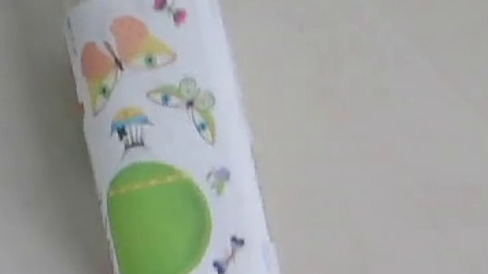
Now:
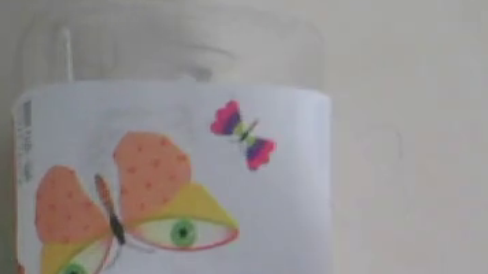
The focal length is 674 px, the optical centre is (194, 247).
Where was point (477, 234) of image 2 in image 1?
[362, 66]
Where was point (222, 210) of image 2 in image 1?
[167, 46]
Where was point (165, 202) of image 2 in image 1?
[138, 47]
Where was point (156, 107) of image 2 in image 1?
[126, 3]
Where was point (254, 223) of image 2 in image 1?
[184, 50]
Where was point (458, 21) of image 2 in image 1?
out of view
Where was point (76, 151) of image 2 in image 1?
[93, 33]
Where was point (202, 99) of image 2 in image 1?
out of view
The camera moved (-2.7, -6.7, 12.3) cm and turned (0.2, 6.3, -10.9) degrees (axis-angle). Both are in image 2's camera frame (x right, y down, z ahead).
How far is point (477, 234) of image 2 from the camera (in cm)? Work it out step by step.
Match in image 1: (362, 66)
Lens distortion: small
With the camera's turn undone = (362, 66) rotated by (-0.2, -6.3, 10.9) degrees = (315, 100)
Disparity in x = 315 − 477 = -162 px
Pixels from centre = 315 − 194 = 121 px
Depth = (focal length × move right − pixels from centre × move ahead) ÷ disparity = (674 × (-2.7) − 121 × 12.3) ÷ (-162) = (-1819.8 − 1488.3) ÷ (-162) = -3308.1 ÷ (-162) = 20.4 cm
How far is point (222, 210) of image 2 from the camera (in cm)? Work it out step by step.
Match in image 1: (167, 46)
Lens distortion: small
With the camera's turn undone = (167, 46) rotated by (-0.2, -6.3, 10.9) degrees = (131, 39)
Disparity in y = 39 − 210 = -171 px
Pixels from centre = 39 − 247 = -208 px
Depth = (focal length × move down − pixels from centre × move ahead) ÷ disparity = (674 × (-6.7) − (-208) × 12.3) ÷ (-171) = (-4515.8 − (-2558.4)) ÷ (-171) = -1957.4 ÷ (-171) = 11.4 cm
